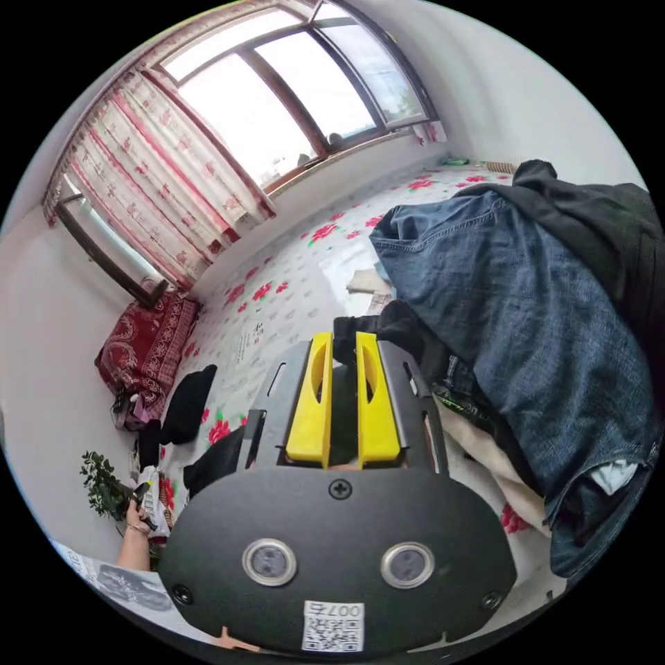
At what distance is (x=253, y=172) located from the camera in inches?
47.47

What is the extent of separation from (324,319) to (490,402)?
537 mm

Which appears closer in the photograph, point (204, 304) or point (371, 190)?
point (371, 190)

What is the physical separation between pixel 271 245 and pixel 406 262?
1.41 m

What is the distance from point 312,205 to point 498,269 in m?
1.56

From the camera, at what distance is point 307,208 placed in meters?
1.36

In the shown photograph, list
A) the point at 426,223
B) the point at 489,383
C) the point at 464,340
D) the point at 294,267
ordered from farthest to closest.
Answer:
1. the point at 294,267
2. the point at 426,223
3. the point at 464,340
4. the point at 489,383

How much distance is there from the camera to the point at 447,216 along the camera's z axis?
26.7 cm

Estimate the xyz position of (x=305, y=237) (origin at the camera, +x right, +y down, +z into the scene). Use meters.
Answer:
(-0.179, -0.707, 1.256)

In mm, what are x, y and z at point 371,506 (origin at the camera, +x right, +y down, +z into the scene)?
(11, 45, 40)

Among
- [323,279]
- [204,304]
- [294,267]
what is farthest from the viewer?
[204,304]

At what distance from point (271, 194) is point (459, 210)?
1471 mm

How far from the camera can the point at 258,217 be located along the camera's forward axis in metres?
1.24

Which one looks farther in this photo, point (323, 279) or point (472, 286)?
point (323, 279)

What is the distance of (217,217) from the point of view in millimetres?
1152

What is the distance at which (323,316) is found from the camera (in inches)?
26.20

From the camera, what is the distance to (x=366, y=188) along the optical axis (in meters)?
1.29

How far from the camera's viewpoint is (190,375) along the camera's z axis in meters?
0.82

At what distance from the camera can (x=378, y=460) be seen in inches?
2.31

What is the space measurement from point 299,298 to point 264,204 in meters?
0.95

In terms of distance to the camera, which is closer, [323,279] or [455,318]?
[455,318]

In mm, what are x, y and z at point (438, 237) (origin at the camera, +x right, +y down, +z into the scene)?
(184, -170, 277)

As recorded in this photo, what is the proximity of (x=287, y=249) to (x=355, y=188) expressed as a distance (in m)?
0.79
